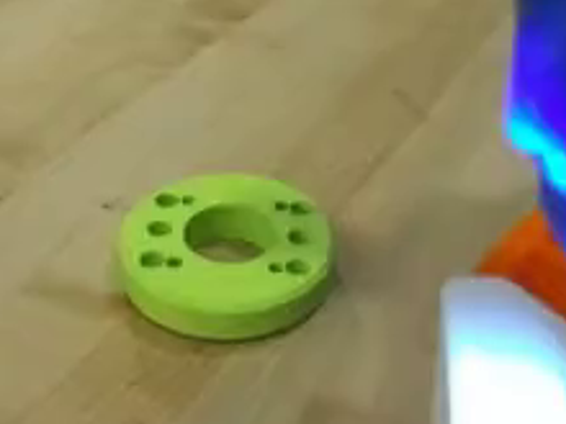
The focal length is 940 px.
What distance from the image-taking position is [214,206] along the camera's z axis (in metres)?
0.41

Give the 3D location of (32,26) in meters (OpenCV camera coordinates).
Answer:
(-0.143, -0.107, 0.558)

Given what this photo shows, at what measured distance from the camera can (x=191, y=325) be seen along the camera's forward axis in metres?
0.37

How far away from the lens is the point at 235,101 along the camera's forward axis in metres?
0.51

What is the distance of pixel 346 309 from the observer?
38.7cm

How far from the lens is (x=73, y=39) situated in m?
0.55

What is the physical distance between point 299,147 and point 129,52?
0.13m

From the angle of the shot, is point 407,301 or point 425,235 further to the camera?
point 425,235

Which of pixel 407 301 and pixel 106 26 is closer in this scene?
pixel 407 301

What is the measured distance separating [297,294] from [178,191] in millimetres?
78

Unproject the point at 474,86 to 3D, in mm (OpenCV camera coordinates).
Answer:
(111, -73, 532)

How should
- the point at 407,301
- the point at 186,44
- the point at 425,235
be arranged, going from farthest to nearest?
1. the point at 186,44
2. the point at 425,235
3. the point at 407,301

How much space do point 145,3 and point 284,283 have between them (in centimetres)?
28.3

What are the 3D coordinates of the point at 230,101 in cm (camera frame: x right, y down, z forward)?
(-2.7, -6.0, 50.7)

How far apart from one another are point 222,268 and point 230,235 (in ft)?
0.13

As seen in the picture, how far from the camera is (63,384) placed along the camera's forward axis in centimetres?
35.4

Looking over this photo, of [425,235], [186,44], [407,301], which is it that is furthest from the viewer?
[186,44]

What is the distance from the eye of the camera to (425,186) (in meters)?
0.46

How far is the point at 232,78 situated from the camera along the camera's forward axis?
0.53 metres

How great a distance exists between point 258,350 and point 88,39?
0.26 meters

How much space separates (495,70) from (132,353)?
0.29 metres

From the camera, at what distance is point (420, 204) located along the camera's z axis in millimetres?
444
